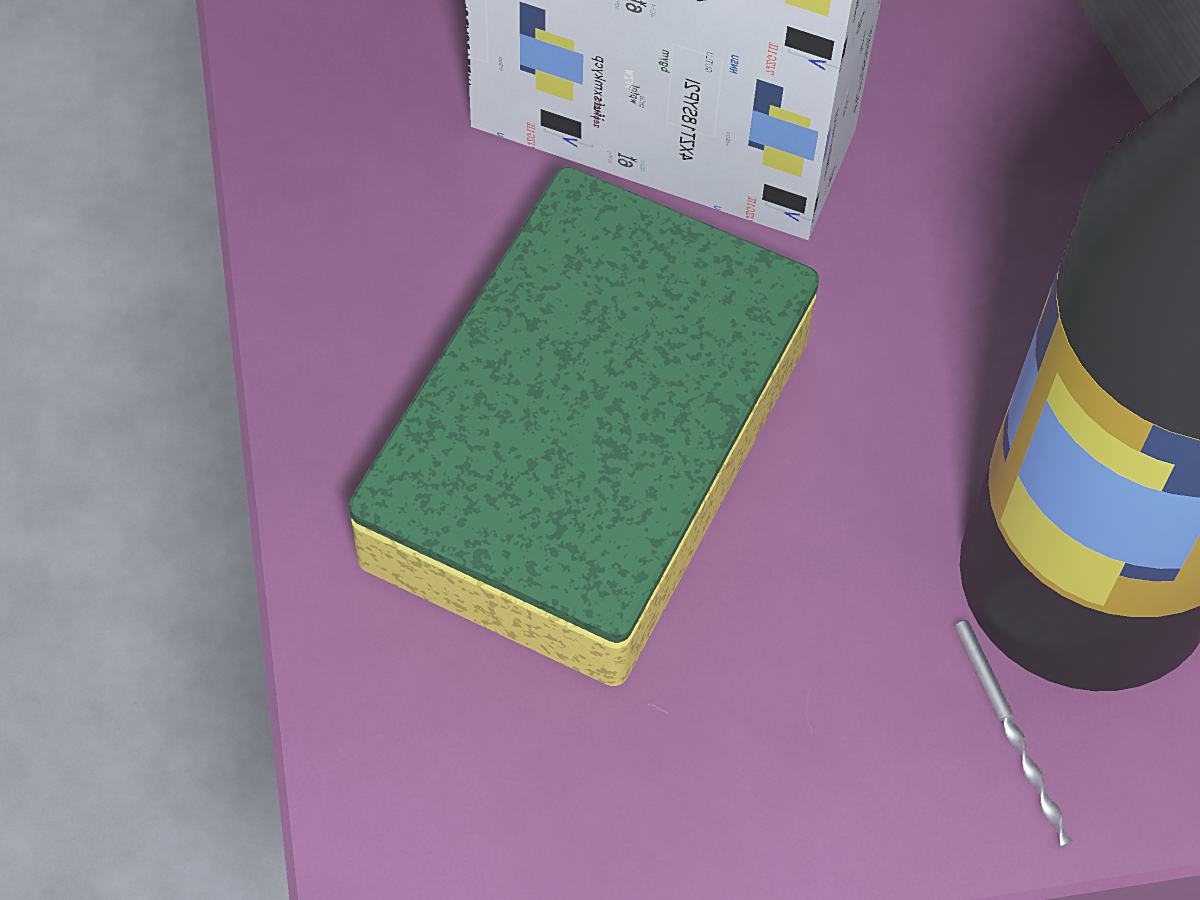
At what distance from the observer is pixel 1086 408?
0.432 m

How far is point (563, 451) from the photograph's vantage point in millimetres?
511

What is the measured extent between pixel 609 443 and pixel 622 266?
0.048 m

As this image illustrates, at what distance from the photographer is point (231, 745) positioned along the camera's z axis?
121.4cm

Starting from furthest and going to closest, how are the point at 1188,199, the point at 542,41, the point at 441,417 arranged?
the point at 542,41
the point at 441,417
the point at 1188,199

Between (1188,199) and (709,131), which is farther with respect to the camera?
(709,131)

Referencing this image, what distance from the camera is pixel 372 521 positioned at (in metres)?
0.502

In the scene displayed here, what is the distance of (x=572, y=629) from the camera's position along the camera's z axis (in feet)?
1.635

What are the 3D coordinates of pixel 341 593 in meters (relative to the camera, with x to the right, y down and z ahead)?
(-0.060, 0.033, 0.526)

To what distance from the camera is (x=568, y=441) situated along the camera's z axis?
1.681 ft

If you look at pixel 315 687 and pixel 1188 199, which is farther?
pixel 315 687

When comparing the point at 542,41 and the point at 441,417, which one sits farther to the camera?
the point at 542,41

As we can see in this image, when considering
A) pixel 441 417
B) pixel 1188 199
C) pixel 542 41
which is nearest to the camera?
pixel 1188 199

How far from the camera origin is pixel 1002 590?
1.658ft

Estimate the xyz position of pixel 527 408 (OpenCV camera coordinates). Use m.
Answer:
(-0.016, -0.009, 0.516)

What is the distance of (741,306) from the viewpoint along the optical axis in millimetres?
531

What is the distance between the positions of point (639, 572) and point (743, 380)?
0.055 meters

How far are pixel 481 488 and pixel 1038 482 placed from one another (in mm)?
123

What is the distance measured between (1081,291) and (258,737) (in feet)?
2.836

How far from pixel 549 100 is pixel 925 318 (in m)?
0.108

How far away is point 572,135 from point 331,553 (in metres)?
0.127

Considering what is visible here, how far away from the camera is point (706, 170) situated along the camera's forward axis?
56.8 cm

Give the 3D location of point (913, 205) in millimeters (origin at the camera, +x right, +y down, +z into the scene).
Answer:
(80, -63, 584)
